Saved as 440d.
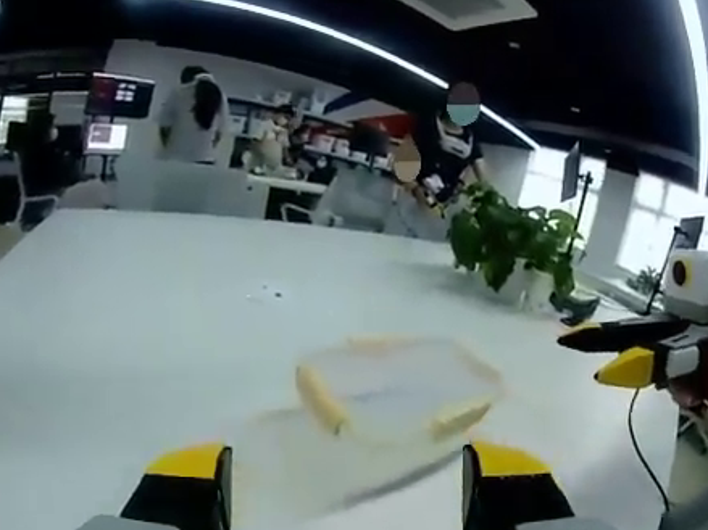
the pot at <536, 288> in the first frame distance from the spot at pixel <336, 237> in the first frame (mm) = 618
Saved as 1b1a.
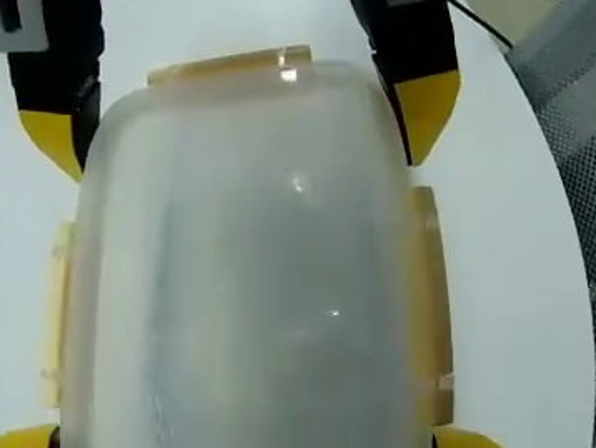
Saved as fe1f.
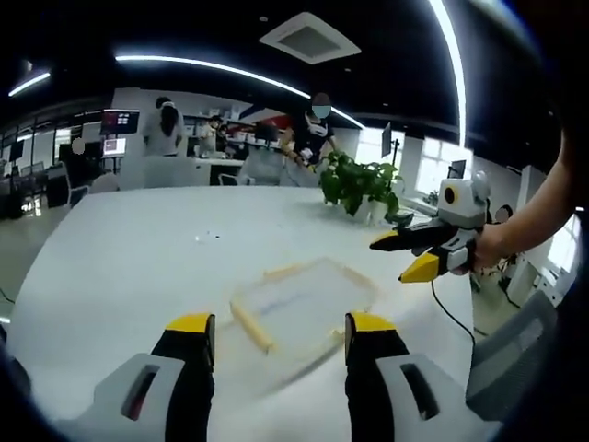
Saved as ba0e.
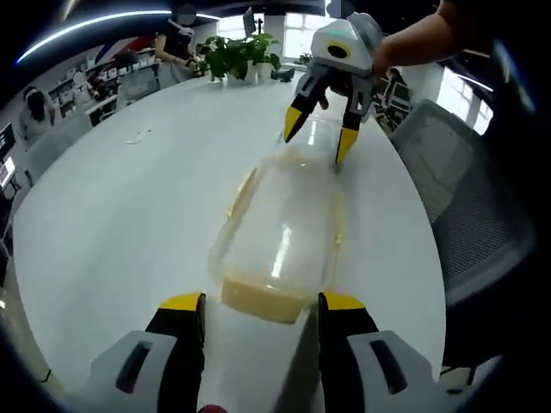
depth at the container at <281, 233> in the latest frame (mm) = 176
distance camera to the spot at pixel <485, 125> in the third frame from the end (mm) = 189
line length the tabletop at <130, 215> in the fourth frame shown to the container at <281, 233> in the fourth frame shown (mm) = 187
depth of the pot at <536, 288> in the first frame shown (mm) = 758
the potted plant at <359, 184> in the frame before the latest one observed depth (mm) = 691
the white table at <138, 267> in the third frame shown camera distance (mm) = 269
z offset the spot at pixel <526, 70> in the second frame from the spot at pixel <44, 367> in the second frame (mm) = 62
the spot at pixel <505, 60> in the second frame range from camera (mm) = 211
